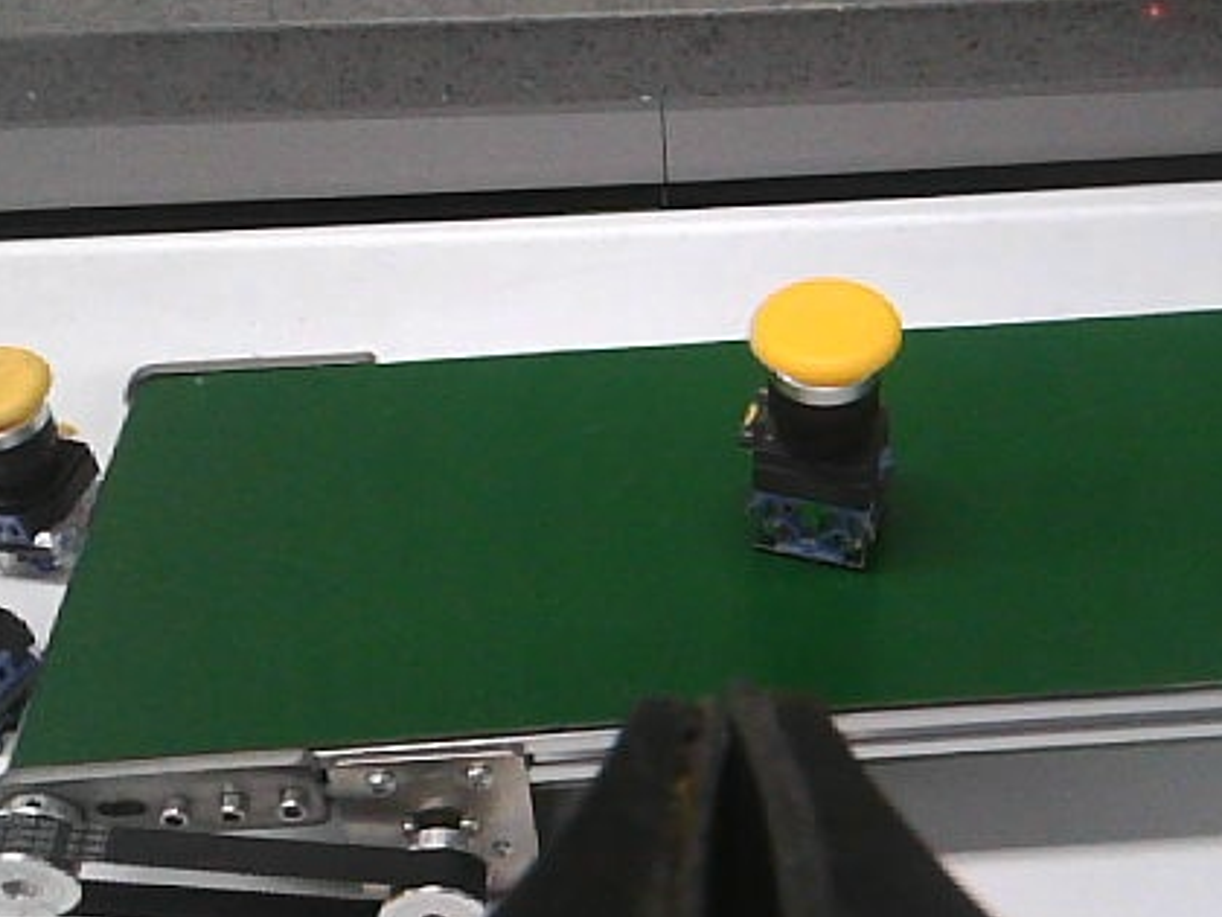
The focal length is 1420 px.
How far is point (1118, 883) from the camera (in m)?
0.40
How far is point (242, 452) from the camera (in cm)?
43.5
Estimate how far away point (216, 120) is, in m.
0.60
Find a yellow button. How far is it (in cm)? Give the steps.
Pixel: (821, 330)
Edges: (752, 331), (900, 331)
Span in the image = 900 - 752 = 148 px
True span ≈ 3.7 cm
Depth = focal length * true span / span in the image = 1420 * 3.7 / 148 = 35.5 cm
